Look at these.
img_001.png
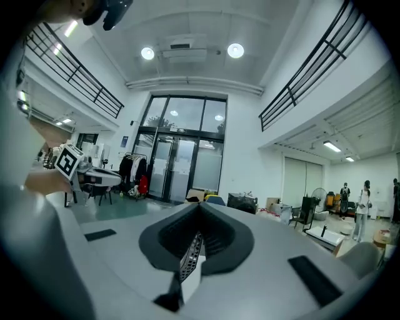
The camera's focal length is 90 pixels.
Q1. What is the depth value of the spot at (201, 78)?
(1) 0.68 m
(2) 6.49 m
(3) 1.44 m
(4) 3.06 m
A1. (4)

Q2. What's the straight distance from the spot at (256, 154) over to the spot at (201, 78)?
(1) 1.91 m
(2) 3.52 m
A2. (2)

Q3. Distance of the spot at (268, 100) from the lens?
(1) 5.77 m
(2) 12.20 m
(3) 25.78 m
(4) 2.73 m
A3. (4)

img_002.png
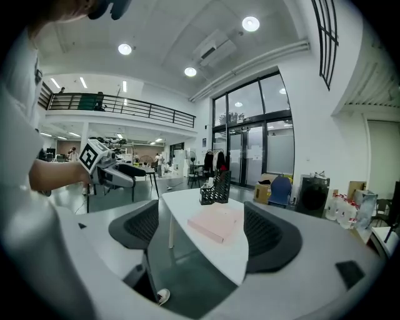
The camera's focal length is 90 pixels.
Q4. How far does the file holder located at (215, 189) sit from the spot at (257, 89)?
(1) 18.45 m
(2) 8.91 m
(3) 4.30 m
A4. (3)

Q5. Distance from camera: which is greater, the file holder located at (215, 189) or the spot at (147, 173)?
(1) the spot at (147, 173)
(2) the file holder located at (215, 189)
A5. (1)

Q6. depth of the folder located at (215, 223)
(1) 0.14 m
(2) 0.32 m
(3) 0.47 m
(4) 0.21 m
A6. (3)

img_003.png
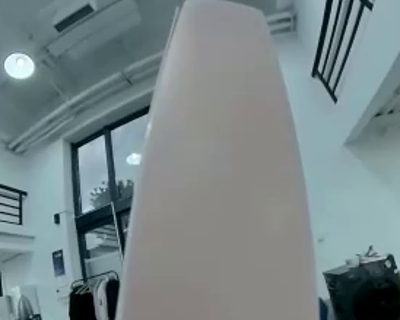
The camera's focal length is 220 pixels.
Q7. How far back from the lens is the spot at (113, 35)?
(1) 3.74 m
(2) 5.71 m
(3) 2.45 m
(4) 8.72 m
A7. (1)

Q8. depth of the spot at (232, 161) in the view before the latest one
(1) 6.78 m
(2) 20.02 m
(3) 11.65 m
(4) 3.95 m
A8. (4)

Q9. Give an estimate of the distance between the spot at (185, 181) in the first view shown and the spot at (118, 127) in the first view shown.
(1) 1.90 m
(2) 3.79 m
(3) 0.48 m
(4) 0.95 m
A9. (2)

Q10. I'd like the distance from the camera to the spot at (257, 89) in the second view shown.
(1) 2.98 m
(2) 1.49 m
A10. (1)

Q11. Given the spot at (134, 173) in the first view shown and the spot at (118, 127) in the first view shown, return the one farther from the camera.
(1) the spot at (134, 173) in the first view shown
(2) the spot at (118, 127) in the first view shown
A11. (2)

